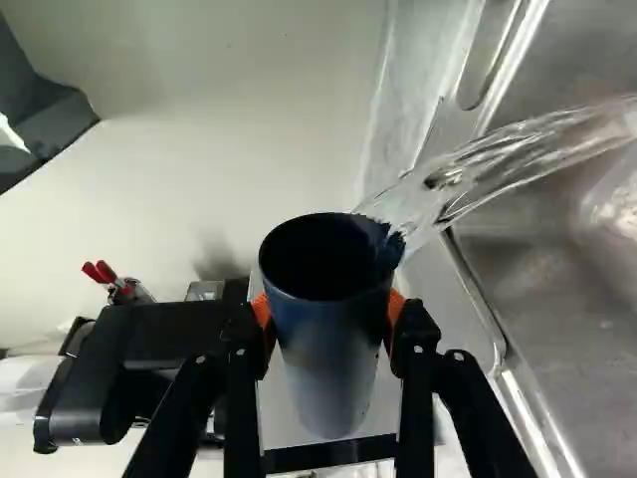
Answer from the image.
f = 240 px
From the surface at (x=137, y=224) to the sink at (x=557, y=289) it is 755 mm.
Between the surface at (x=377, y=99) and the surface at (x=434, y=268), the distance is 275 mm.
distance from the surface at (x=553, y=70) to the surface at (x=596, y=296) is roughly 248 mm
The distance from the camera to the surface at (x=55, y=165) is 410 mm.
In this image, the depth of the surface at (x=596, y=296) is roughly 261 mm.
